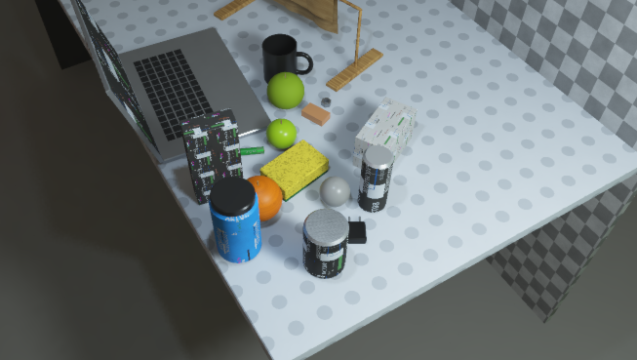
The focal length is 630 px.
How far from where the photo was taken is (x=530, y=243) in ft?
5.56

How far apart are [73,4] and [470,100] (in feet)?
2.71

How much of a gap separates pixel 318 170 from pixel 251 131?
17.8 cm

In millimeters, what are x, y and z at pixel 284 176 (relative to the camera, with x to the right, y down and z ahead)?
(-64, -7, 1171)

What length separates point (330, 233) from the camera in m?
1.00

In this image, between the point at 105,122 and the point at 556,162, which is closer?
the point at 556,162

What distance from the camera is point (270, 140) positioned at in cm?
123.2

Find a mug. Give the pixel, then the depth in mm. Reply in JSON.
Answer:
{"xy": [285, 61], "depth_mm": 1320}

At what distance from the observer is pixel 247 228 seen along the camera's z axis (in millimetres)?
1015

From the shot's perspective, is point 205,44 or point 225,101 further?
point 205,44

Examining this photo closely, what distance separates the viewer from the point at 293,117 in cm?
131.7

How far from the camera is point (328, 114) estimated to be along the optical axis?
1.30 m

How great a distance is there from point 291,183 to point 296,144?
9.7 cm

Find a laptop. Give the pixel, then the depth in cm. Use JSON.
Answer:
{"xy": [171, 84], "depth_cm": 135.6}

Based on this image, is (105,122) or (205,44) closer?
(205,44)

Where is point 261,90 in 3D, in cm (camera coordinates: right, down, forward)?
(-12.3, -19.5, 136.7)

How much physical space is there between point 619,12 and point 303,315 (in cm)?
79.2

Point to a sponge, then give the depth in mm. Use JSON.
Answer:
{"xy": [296, 169], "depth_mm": 1182}

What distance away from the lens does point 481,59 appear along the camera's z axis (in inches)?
56.89

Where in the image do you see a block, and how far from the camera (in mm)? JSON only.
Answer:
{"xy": [315, 114], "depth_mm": 1302}

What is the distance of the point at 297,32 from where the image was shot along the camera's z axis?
1494mm
